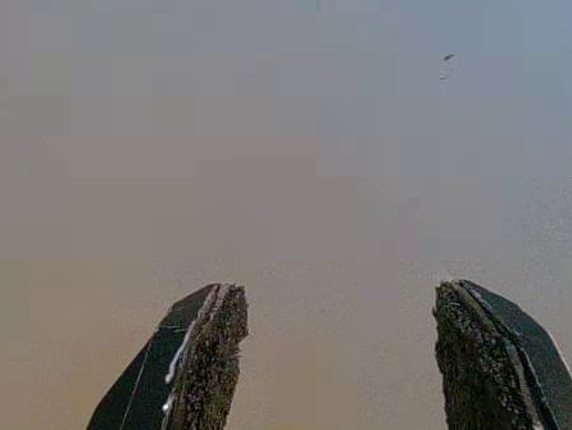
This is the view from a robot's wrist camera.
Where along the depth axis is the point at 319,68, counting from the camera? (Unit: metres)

The depth is 0.177 m.

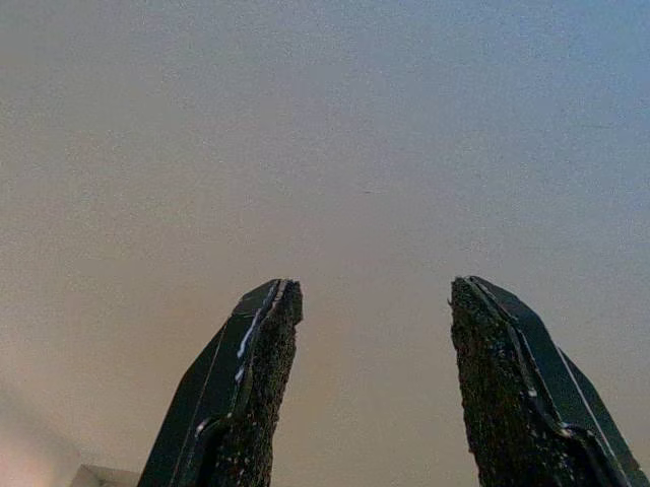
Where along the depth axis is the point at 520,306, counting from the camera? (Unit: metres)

The depth is 0.084 m.

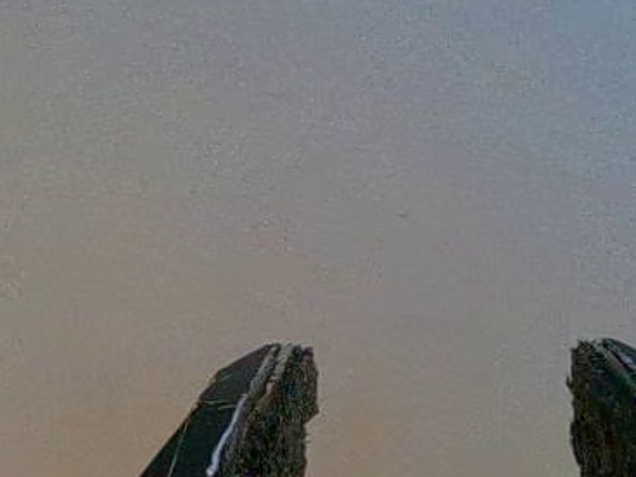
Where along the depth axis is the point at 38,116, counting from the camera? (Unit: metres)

The depth is 0.246 m.

